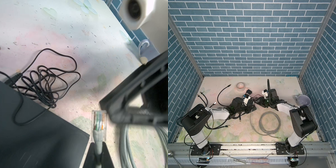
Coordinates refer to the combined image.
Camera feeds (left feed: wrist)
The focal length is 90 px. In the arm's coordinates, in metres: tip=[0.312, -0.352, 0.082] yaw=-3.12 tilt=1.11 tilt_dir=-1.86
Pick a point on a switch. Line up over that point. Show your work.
Switch: pixel (17, 131)
Where the gripper would land: (78, 148)
Error right in the image: about -0.073 m
Error up in the image: about 0.015 m
Image right, in the arm's axes = (cos(yaw), sin(yaw)) = (cos(-3.12), sin(-3.12)) = (-1.000, -0.022)
Image up, in the arm's axes = (-sin(yaw), cos(yaw)) = (0.022, -1.000)
Move = error right * image right + error up * image up = -0.073 * (-1.000, -0.022) + 0.015 * (0.022, -1.000) = (0.073, -0.013) m
New position = tip + move = (0.312, -0.352) + (0.073, -0.013) = (0.385, -0.365) m
Distance to move = sqrt(0.073^2 + (-0.013)^2) = 0.074 m
Lined up to begin with (within 0.02 m)? 0.074 >= 0.02, so no
